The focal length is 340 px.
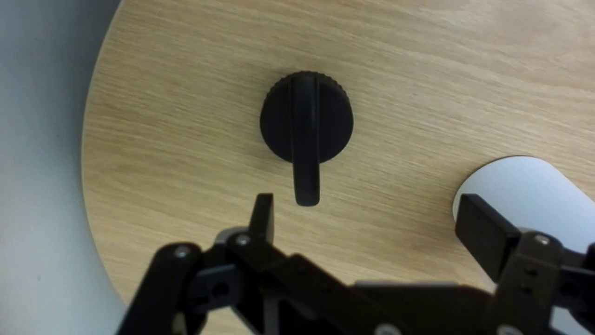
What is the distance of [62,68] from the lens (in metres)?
0.271

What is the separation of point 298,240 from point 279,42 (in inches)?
7.40

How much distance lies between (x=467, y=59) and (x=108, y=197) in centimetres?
32.1

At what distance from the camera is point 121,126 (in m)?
0.275

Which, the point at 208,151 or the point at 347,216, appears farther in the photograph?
the point at 347,216

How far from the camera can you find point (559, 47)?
0.764 feet

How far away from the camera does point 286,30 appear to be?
0.233m

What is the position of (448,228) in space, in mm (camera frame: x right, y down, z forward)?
(140, 56, 323)

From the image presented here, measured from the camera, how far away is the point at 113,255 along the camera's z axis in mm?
354

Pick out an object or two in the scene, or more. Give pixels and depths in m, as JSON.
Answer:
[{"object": "round black loop-handled lid", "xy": [307, 125], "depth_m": 0.213}, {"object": "circular wooden tabletop", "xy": [186, 83], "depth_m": 0.255}, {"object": "tall white cylindrical bottle", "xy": [525, 188], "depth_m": 0.249}]

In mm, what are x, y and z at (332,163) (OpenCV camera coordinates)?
(28, -5, 289)

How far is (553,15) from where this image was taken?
22.3cm

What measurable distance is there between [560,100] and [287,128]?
204 millimetres

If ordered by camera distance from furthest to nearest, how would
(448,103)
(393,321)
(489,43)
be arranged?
1. (448,103)
2. (489,43)
3. (393,321)

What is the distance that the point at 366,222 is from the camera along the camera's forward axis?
32.1 cm

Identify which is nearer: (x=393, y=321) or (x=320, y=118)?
(x=393, y=321)

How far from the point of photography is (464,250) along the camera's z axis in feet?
1.106

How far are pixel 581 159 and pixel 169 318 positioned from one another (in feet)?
1.084
